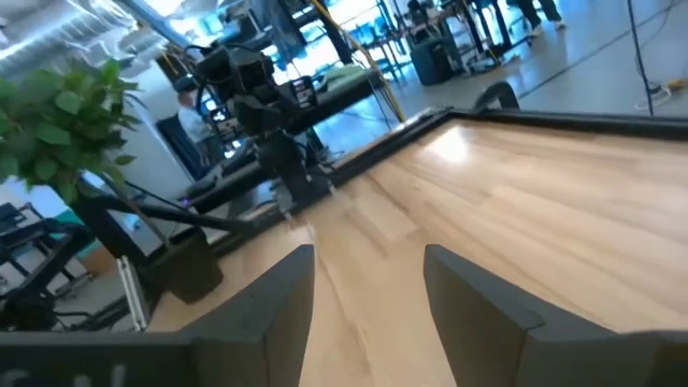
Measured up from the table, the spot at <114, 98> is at 0.34 m.
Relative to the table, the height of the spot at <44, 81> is 0.38 m.
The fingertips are 0.19 m off the table.
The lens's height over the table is 0.25 m.
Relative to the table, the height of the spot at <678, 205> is 0.00 m.
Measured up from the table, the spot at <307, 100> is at 0.19 m.
